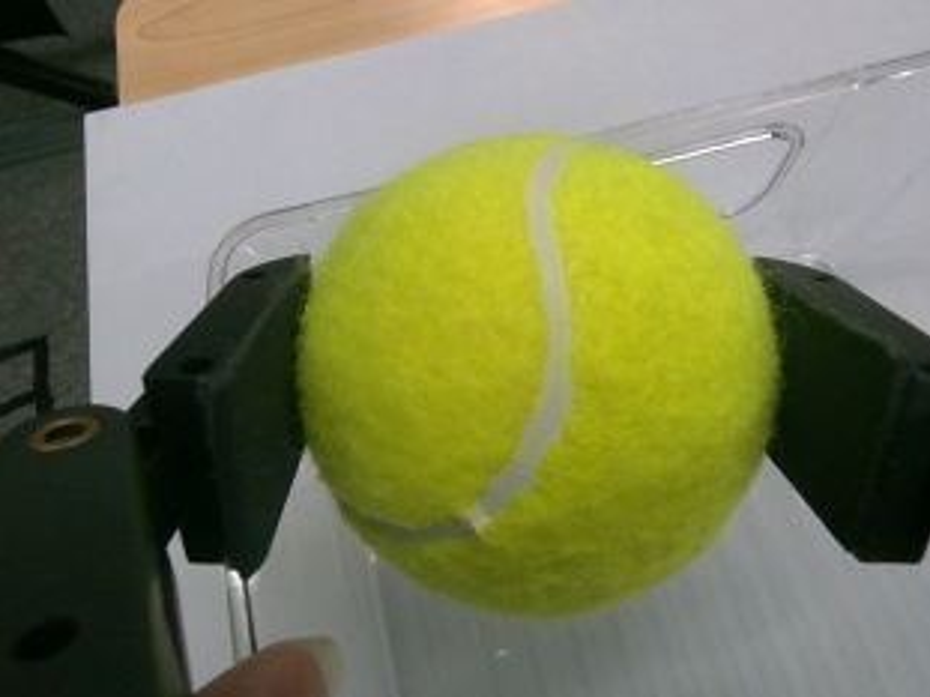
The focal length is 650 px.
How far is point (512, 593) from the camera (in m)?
0.09
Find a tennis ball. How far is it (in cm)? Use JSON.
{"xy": [536, 351], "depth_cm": 7.8}
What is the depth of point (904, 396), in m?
0.07
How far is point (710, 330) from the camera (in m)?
0.08
